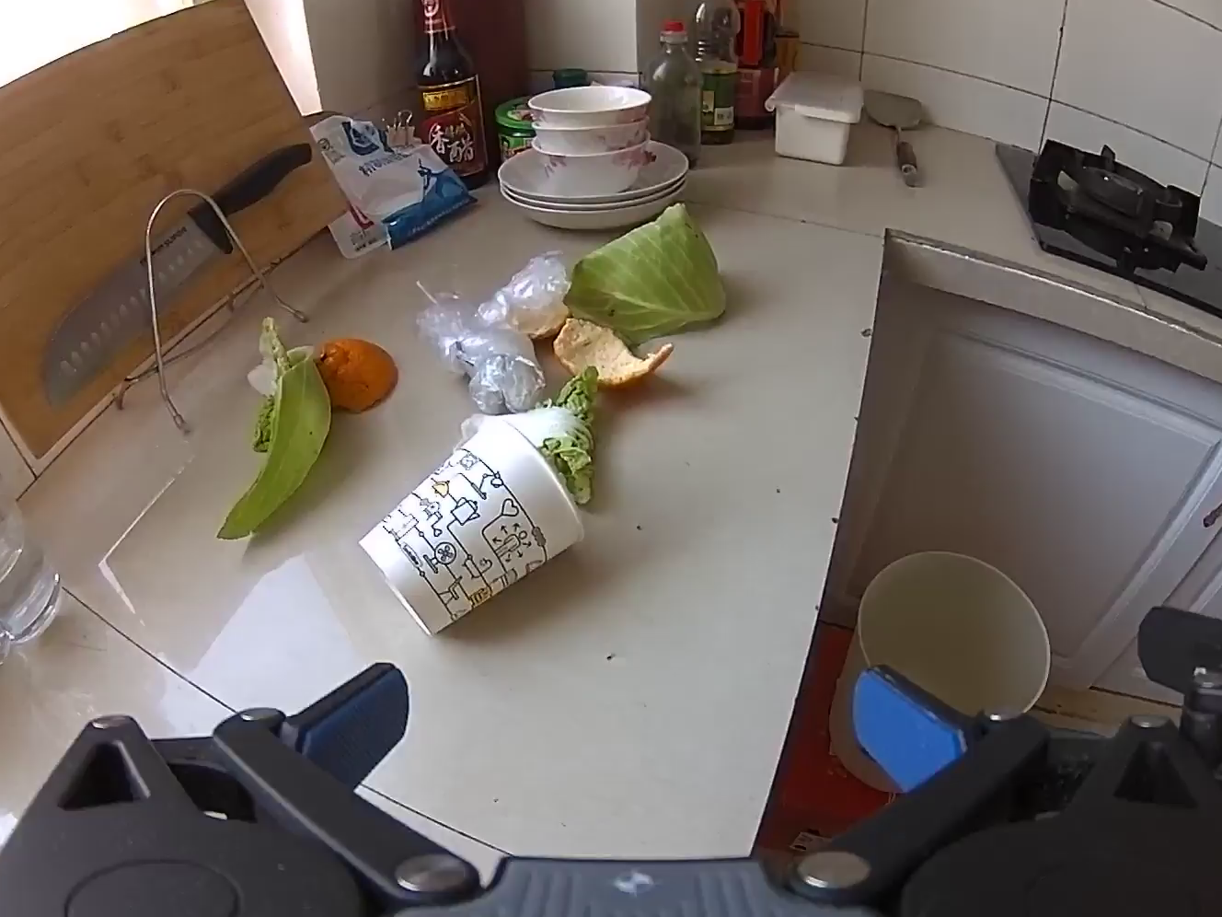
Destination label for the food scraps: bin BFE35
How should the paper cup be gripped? Gently, so it doesn't get crushed.
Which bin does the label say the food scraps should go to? The food scraps should go to bin BFE35.
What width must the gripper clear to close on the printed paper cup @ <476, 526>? That'd be about 5.8 centimetres.
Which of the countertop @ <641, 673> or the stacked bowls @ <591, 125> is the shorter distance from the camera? The countertop is closer.
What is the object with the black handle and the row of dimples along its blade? It is a kitchen knife.
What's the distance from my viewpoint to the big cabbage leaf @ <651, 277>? 44.5 centimetres from the camera.
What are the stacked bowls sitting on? The bowls are sitting on a stack of plates.
